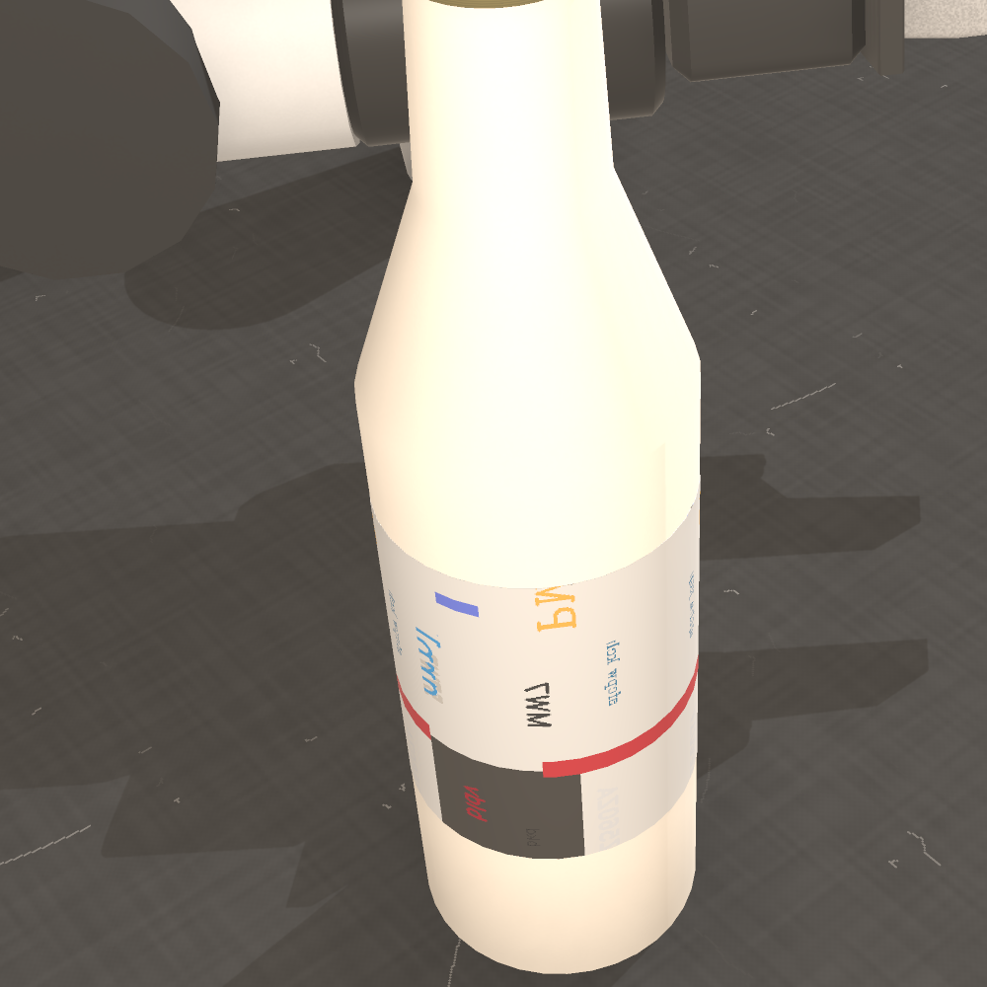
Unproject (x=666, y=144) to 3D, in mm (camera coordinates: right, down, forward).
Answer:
(60, -121, 628)

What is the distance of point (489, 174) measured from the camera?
27.0cm

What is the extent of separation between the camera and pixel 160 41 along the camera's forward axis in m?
0.416

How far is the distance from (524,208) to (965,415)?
270 millimetres

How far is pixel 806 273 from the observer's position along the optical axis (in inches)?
22.27

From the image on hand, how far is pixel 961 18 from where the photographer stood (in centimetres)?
42.3

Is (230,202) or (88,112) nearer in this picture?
(88,112)

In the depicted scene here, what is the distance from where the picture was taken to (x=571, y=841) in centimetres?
35.4

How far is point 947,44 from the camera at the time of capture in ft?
2.185

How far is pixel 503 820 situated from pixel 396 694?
0.325ft

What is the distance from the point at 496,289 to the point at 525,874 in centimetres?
13.5

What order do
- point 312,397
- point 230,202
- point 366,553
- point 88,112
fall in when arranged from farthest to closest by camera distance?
1. point 230,202
2. point 312,397
3. point 366,553
4. point 88,112

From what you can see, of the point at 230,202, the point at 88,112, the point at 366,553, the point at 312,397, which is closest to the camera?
the point at 88,112

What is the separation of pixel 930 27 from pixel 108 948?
28.1 centimetres

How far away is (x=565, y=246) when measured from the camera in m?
0.279

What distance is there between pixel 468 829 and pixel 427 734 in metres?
0.024

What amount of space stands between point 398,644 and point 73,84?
0.547ft

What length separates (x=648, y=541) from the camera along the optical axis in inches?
12.21

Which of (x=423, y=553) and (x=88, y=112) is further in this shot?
(x=88, y=112)

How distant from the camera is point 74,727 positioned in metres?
0.445

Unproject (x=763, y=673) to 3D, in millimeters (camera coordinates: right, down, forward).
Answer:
(66, 44, 443)

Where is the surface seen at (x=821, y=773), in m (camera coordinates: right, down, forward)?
(0.076, 0.065, 0.419)

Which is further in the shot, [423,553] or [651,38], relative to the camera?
[651,38]
